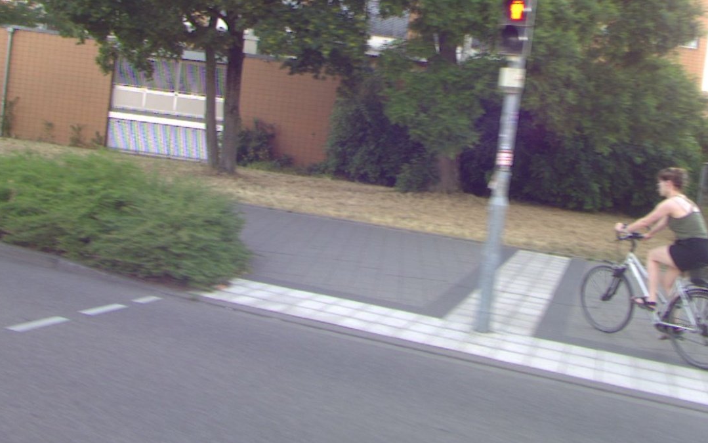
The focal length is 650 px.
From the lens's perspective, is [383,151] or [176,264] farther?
[383,151]

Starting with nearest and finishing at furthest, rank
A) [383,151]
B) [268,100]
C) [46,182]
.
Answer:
[46,182] → [383,151] → [268,100]

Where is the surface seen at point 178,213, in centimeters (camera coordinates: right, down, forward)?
(-191, -9, 728)

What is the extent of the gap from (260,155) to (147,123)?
625 cm

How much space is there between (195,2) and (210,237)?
34.7 ft

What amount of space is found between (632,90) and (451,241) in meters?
5.86

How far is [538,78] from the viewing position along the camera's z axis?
41.6 ft

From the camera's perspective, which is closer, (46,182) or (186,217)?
(186,217)

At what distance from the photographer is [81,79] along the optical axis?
29573mm

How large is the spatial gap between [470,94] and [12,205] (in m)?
8.61

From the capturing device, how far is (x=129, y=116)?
96.6 ft

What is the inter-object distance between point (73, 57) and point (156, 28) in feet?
51.1

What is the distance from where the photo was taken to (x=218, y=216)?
24.6 ft

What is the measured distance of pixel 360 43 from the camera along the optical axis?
498 inches

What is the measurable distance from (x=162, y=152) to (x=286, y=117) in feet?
19.2

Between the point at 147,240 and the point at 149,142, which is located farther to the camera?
the point at 149,142

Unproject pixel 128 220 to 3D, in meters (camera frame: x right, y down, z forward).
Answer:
(-2.51, -0.02, 7.44)

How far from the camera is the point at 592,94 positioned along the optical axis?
561 inches

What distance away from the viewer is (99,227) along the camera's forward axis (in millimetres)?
7570

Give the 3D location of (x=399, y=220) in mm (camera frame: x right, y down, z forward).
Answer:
(958, -27, 13500)

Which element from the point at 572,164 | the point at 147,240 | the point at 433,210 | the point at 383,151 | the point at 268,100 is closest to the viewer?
the point at 147,240

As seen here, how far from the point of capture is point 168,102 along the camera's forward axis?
1156 inches

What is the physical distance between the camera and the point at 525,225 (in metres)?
15.0
